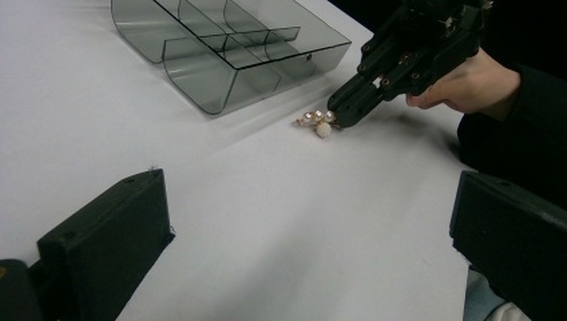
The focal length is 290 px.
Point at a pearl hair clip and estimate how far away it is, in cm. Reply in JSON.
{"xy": [317, 119], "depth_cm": 24.2}
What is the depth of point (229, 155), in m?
0.19
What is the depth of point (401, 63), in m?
0.24
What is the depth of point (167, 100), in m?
0.20
